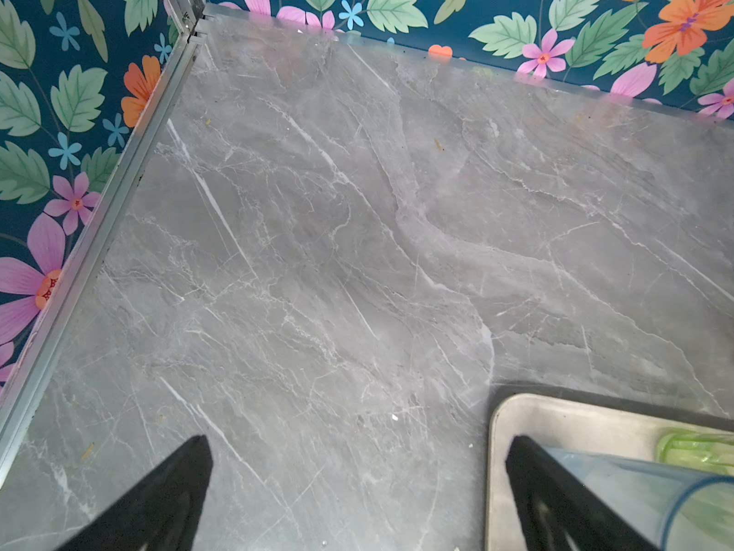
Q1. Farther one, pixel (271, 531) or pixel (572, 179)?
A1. pixel (572, 179)

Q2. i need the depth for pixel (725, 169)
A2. 38.4 centimeters

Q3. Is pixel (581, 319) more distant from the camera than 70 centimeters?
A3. no

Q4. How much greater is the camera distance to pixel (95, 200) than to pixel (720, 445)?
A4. 9.9 centimeters

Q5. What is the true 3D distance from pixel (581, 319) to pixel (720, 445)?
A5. 13.1 centimeters

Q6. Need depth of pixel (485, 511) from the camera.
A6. 25.7 centimeters

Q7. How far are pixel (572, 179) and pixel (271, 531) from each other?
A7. 44.7 centimeters

